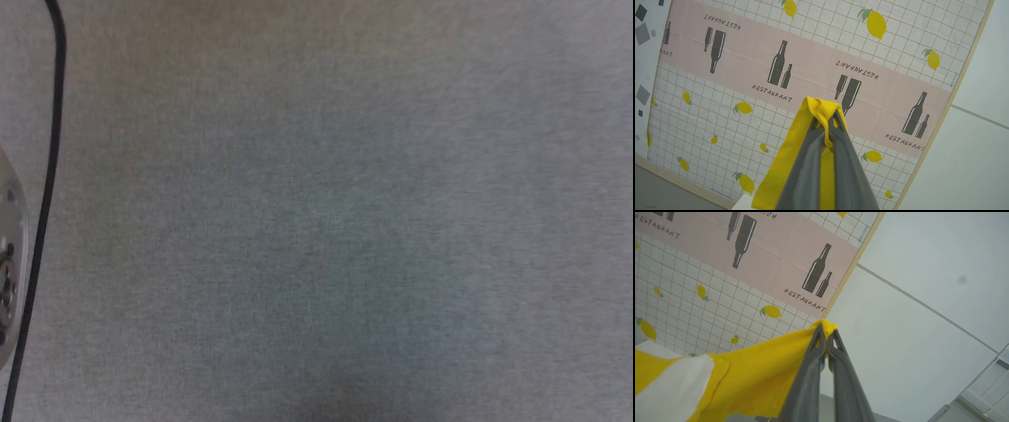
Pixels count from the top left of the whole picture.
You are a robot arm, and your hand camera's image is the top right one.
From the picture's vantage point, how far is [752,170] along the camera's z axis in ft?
2.137

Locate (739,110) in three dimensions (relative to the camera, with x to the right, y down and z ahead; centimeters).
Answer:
(-35.6, 4.5, 61.6)

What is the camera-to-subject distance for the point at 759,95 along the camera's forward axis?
1.973 ft

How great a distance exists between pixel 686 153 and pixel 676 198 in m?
0.241

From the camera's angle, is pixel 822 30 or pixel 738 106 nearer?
pixel 822 30

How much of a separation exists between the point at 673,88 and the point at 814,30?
0.692 metres

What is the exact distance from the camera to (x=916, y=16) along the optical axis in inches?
20.70

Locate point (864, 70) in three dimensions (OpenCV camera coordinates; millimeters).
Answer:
(171, -117, 561)

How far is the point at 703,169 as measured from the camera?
2.205 feet

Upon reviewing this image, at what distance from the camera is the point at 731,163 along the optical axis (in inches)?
25.76

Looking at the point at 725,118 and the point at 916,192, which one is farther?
the point at 916,192

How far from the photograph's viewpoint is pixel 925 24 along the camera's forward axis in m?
0.527

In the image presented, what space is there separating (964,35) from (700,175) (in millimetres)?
1320

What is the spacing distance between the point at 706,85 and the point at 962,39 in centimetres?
107.0

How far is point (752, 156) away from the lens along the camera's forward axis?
642mm

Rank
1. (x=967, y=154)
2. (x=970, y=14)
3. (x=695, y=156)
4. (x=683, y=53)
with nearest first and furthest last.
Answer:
1. (x=970, y=14)
2. (x=683, y=53)
3. (x=695, y=156)
4. (x=967, y=154)

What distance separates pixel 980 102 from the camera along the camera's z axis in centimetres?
71.7
